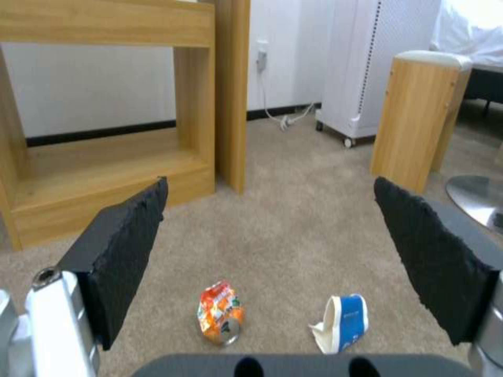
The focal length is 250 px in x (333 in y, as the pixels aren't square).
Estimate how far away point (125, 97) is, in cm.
130.1
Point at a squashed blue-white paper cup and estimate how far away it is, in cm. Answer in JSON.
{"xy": [343, 322], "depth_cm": 51.1}
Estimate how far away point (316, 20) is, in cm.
177.3
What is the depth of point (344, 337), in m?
0.512
